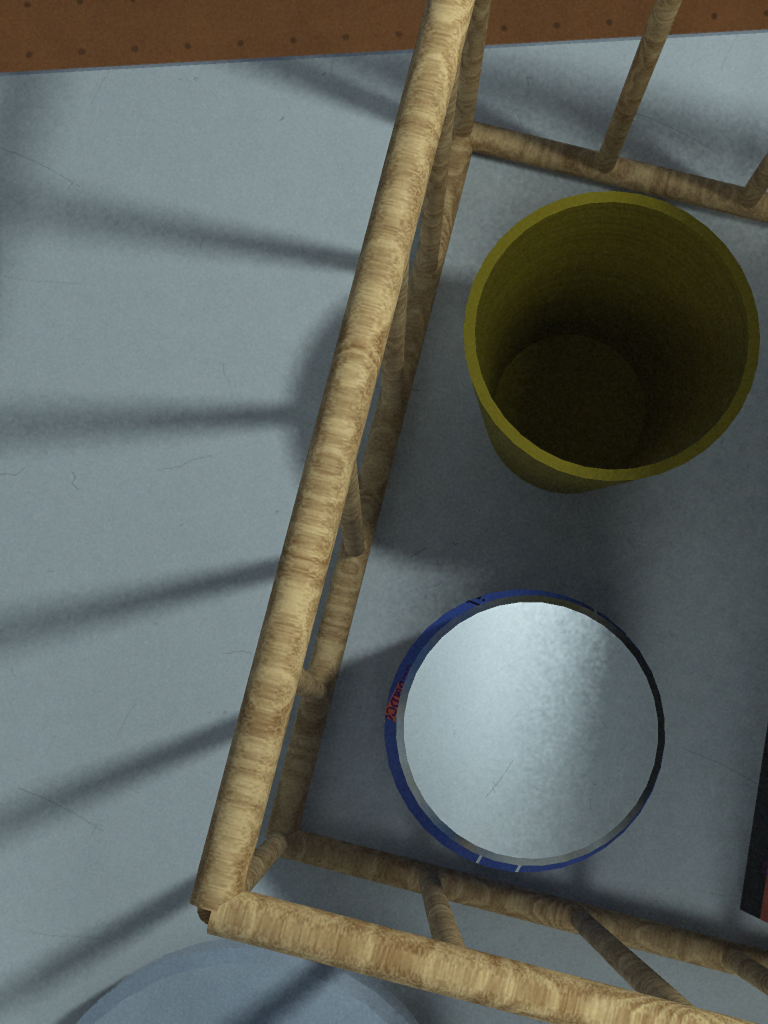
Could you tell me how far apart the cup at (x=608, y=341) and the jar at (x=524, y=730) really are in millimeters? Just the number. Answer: 156
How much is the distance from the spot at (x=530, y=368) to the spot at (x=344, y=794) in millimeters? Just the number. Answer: 149
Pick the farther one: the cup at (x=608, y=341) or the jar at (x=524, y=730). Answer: cup
